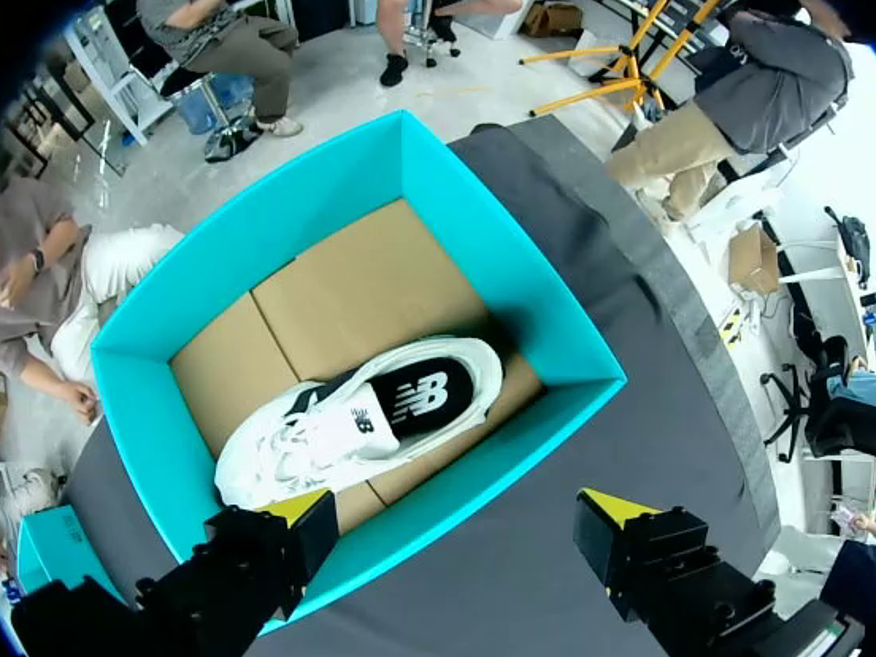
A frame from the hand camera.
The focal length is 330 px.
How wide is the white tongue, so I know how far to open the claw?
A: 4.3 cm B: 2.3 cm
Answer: A
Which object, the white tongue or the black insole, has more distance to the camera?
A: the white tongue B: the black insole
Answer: B
